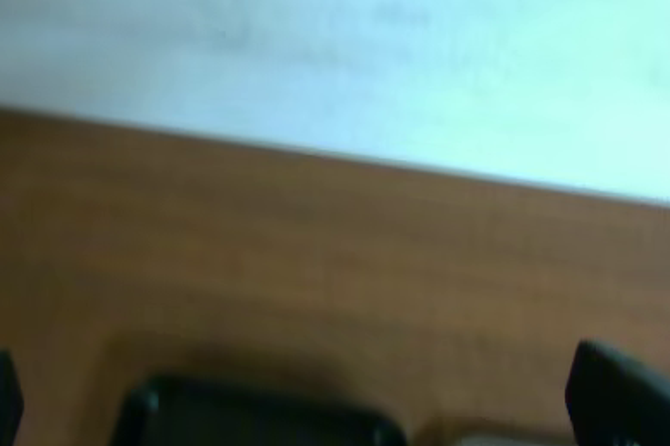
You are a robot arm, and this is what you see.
Input: how far is the narrow black tray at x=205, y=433 off the gripper line vertically in the hand cam
Report lengths in cm. Roughly is fine.
Output: down by 26
Input: Tell me how much farther the gripper must advance to line up with the narrow black tray. Report lengths in cm. Roughly is fine. Digits only.
Output: 20
Input: Relative to where the hand is now, is the narrow black tray left or right?
Output: left
